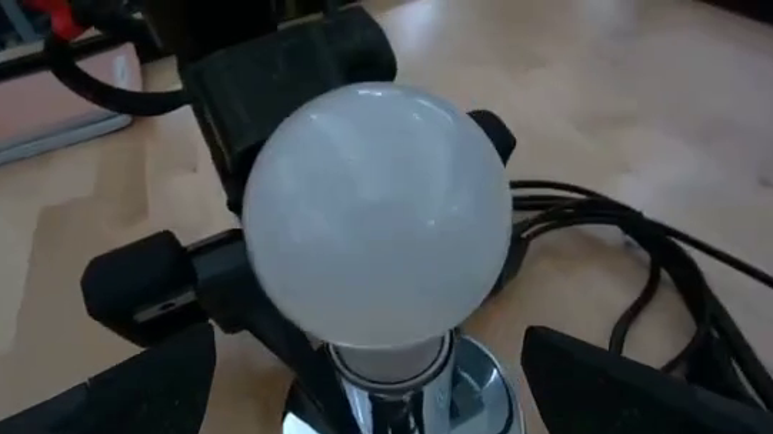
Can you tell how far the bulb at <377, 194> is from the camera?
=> 9.0 cm
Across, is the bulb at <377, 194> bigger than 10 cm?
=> No
